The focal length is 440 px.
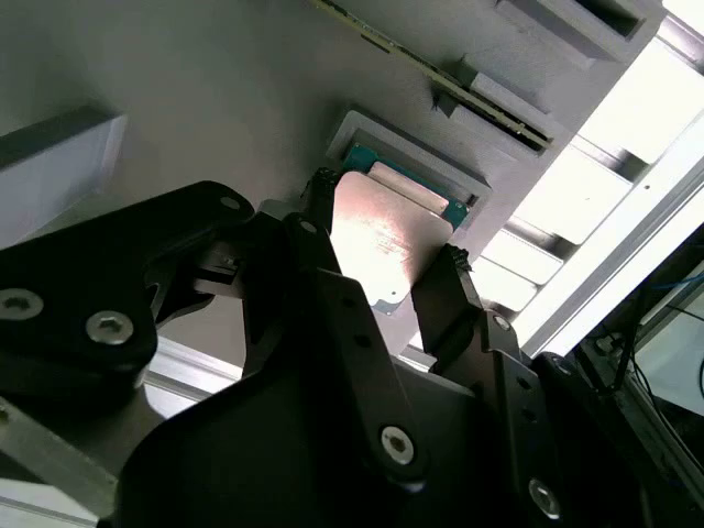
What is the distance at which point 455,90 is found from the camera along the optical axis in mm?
122

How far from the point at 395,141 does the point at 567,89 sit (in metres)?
0.060

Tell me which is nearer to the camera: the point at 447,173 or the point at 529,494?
the point at 529,494

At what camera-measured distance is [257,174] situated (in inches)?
6.39

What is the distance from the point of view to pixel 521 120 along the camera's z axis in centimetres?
12.7

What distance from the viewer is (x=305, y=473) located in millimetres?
61

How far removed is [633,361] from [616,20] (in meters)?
1.249

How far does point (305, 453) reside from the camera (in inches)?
2.51

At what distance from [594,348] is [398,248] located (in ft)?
4.355

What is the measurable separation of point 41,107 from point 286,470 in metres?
0.159

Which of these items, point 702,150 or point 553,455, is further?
point 702,150

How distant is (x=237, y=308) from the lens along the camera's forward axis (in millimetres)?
195

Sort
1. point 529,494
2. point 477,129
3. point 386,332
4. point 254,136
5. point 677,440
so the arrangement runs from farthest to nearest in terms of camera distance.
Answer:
point 677,440 > point 386,332 > point 254,136 > point 477,129 > point 529,494

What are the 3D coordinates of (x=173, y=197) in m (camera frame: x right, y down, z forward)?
(-0.040, -0.015, 0.099)

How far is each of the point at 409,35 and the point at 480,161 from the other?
49 millimetres

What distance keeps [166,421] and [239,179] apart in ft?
0.382

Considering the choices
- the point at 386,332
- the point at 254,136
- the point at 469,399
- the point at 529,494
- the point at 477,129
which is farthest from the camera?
the point at 386,332

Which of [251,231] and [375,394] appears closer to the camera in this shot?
[375,394]

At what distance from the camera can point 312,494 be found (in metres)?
0.059

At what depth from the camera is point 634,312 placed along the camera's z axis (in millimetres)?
975

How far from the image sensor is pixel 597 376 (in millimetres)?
953

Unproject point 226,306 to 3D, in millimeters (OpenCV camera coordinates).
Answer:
(-55, 20, 194)

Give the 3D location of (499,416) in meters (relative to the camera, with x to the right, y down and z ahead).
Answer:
(0.028, 0.029, 0.081)
